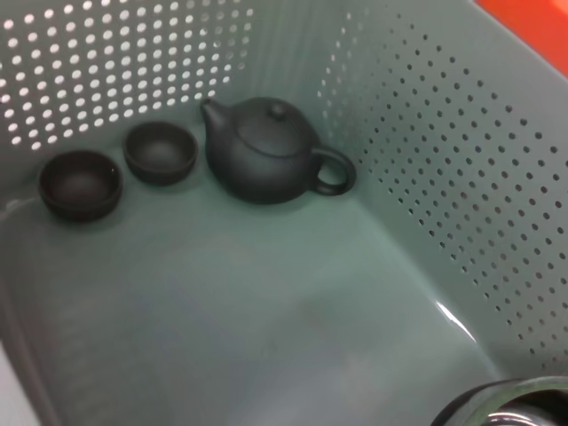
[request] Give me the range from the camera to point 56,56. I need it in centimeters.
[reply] ~28.0 cm
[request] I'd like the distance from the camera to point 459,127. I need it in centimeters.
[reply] ~30.6 cm
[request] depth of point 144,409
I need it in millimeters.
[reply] ~288 mm
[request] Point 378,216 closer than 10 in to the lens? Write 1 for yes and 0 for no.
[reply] 0
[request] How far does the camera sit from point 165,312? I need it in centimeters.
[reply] ~32.1 cm
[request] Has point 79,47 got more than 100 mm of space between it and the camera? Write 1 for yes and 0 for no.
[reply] 1
